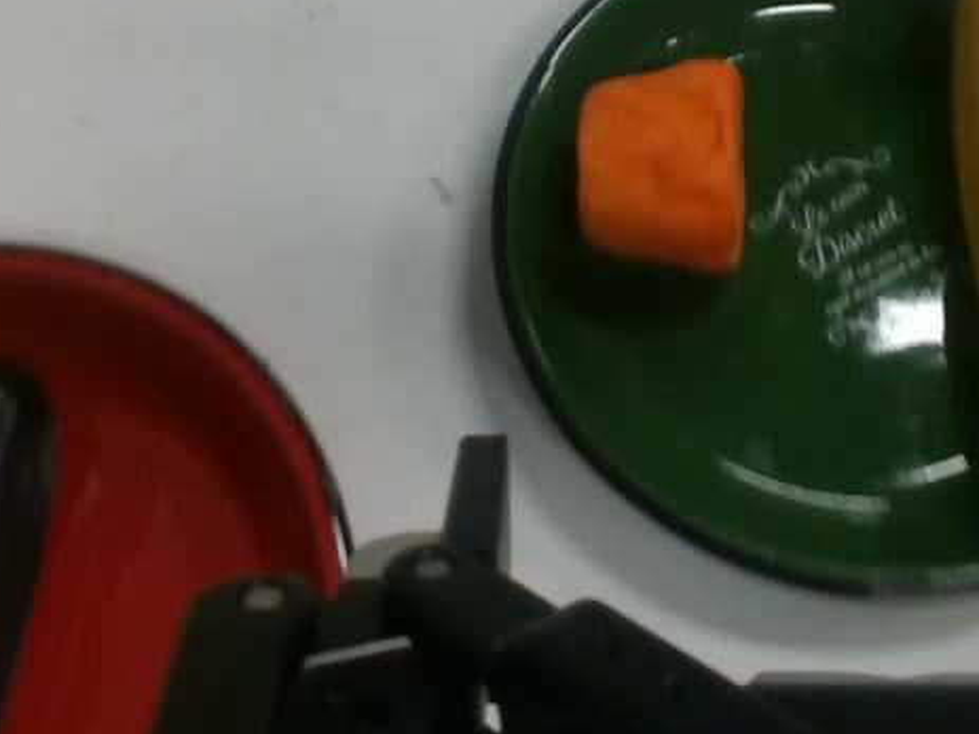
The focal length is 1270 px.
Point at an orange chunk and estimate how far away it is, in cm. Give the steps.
Position in the image: (662, 134)
Opposite edges: (661, 70), (661, 261)
Span in pixels = 261 − 70 = 191 px
Actual span ≈ 5.7 cm
Depth = focal length × actual span ÷ span in pixels = 1270 × 5.7 ÷ 191 = 37.9 cm
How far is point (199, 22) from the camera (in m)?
0.46
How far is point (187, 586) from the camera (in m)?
0.37
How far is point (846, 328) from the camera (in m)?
0.40
